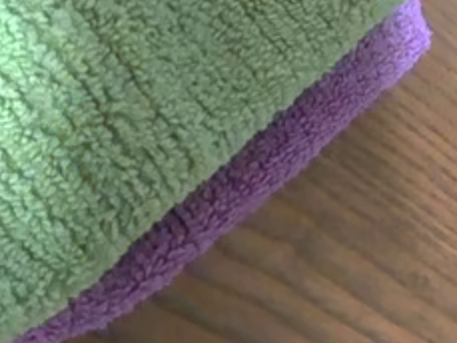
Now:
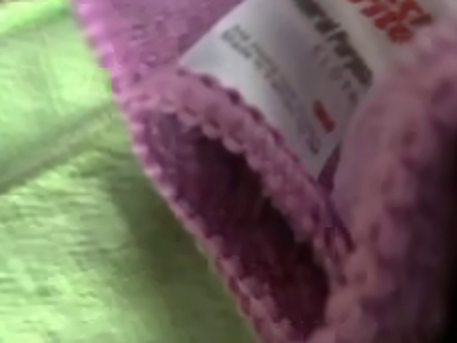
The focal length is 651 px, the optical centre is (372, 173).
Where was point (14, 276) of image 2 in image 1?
out of view
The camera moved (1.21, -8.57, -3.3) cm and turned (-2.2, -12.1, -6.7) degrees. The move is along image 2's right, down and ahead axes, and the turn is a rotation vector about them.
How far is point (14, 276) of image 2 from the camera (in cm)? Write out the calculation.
Same point in image 1: out of view, so can't triangulate
Estimated depth ≈ 12.8 cm
